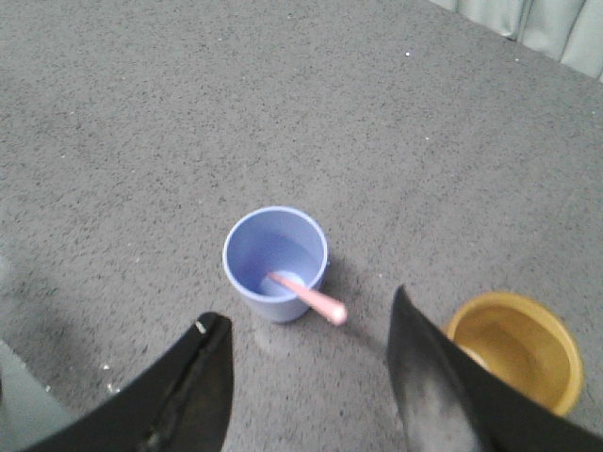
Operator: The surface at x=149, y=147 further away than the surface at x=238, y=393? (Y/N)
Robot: Y
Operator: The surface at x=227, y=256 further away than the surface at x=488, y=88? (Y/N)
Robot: N
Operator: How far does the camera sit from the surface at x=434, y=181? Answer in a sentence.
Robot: The surface at x=434, y=181 lies at roughly 50.1cm from the camera.
